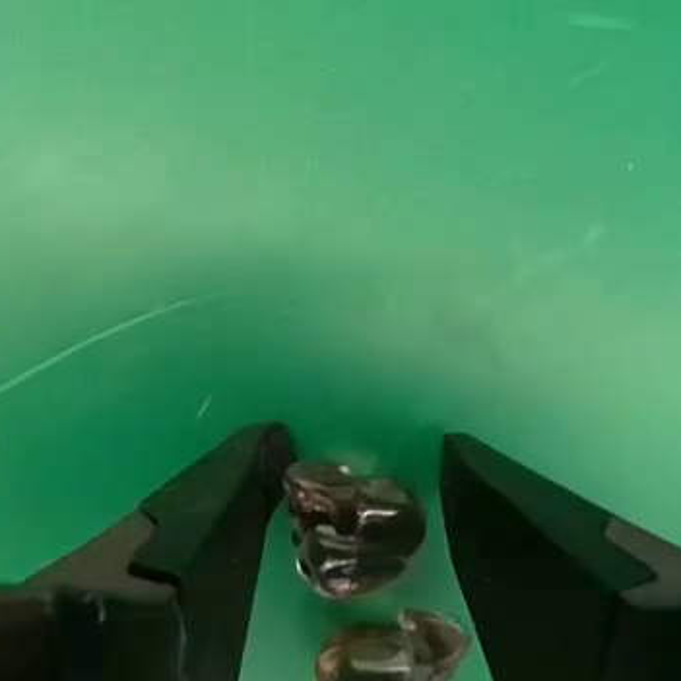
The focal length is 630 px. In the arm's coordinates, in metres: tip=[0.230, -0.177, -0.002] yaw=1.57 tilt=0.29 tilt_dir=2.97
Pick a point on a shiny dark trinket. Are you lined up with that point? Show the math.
Shiny dark trinket: at (350, 526)
Where the gripper would land: (358, 458)
Offset right in the image ≈ -0.003 m
Offset up in the image ≈ -0.006 m
Image right, in the arm's axes = (cos(yaw), sin(yaw)) = (cos(1.57), sin(1.57)) = (0.001, 1.000)
Image up, in the arm's axes = (-sin(yaw), cos(yaw)) = (-1.000, 0.001)
Move = offset right · image right + offset up · image up = -0.003 · (0.001, 1.000) + (-0.006) · (-1.000, 0.001) = (0.006, -0.003) m
Goal = tip + move = (0.230, -0.177) + (0.006, -0.003) = (0.236, -0.180) m
Length of the move = √(0.006² + (-0.003)²) = 0.007 m
Lined up (within 0.02 m)? 0.007 < 0.02, so yes
